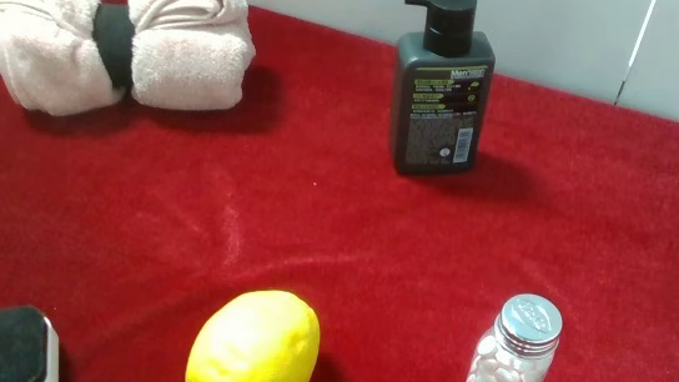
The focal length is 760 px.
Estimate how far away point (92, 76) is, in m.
0.559
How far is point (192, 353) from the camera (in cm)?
38.7
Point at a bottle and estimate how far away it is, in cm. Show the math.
Pixel: (444, 63)
Opposite edges: (395, 77), (490, 85)
Span in the image = √((490 - 395)² + (85 - 77)²) = 95 px
Real span ≈ 6.6 cm
Depth = focal length × real span / span in the image = 760 × 6.6 / 95 = 52.8 cm
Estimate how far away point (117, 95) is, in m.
0.586
